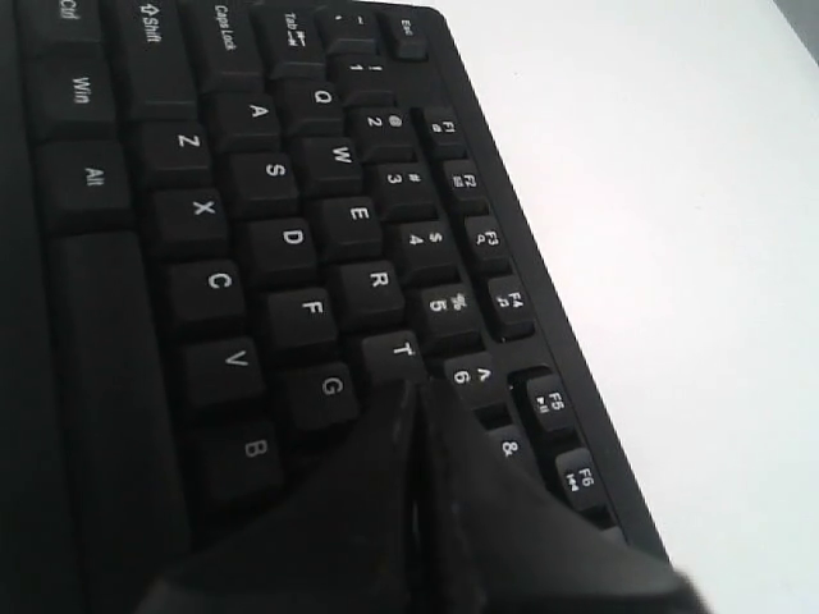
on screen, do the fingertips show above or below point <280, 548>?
above
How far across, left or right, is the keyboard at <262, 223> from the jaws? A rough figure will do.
left by 36 mm
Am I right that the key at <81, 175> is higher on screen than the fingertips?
yes
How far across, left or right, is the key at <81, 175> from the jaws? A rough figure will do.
left by 73 mm
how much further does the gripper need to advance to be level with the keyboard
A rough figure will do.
approx. 45 mm
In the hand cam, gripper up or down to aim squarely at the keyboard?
up
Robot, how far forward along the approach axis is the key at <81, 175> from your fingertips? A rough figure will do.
approx. 38 mm
